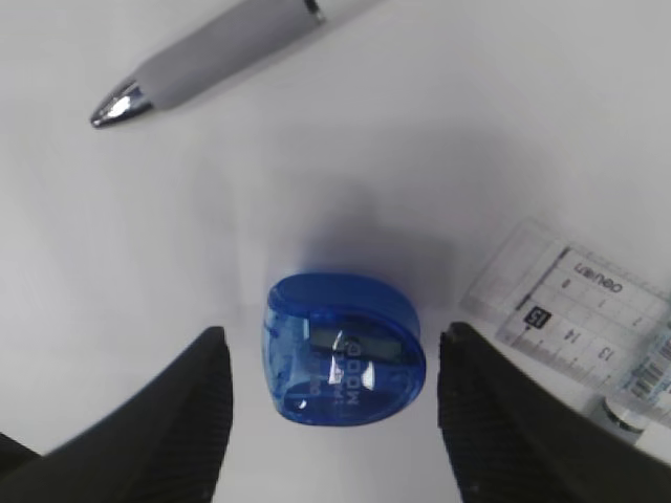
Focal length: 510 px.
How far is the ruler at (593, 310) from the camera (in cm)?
12.4
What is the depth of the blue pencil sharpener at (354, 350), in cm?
12.3
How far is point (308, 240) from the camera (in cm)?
13.0
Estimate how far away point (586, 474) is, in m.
0.064
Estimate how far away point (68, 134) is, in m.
0.123
